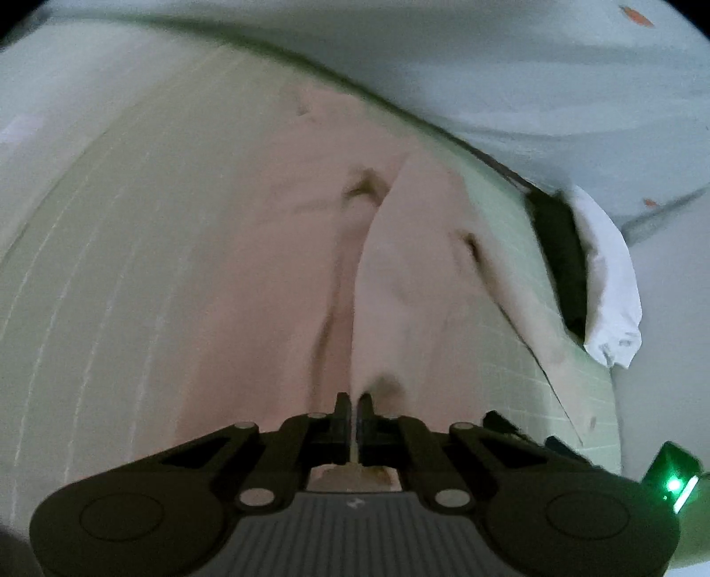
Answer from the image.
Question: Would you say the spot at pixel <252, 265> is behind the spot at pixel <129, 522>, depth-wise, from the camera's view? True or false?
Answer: True

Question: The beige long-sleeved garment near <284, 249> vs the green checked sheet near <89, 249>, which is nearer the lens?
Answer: green checked sheet

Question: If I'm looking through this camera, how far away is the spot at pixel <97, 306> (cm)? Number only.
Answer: 16.8

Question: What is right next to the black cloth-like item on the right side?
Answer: A crumpled white item is right next to it.

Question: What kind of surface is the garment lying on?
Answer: It is lying on a pale green fabric surface with thin white lines.

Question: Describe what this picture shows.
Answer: A black gripper is over a rumpled pinkish-beige garment spread on pale green fabric, with whitish fabric along the top and a black and a white item at the right.

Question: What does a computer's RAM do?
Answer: It temporarily holds the data and programs that the computer is currently using.

